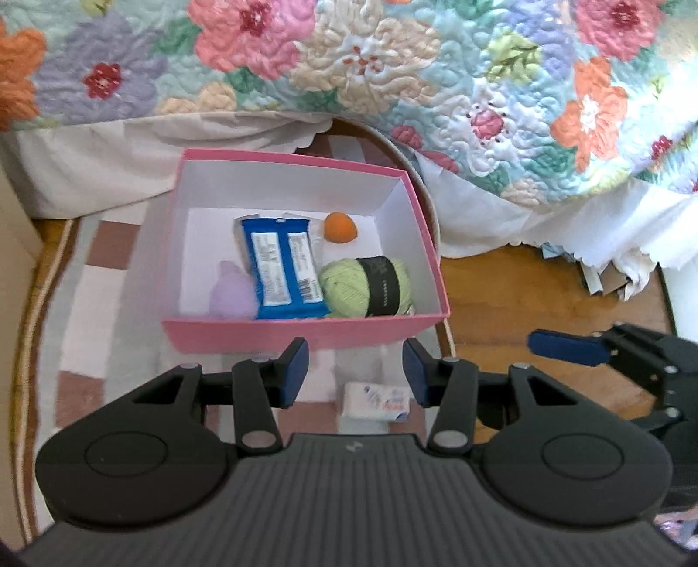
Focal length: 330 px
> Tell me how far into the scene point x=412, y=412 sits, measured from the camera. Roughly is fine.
37 centimetres
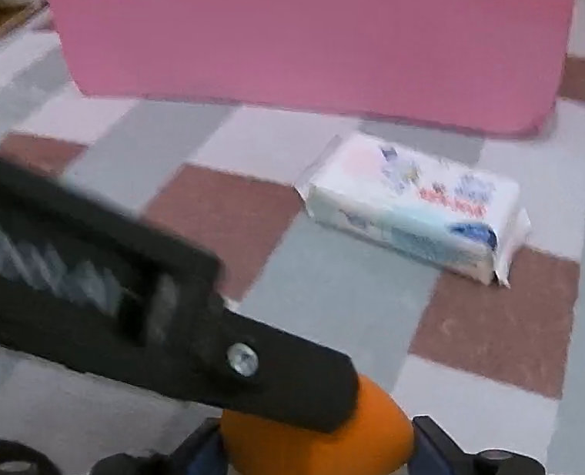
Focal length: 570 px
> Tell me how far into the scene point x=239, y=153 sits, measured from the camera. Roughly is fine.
27 centimetres
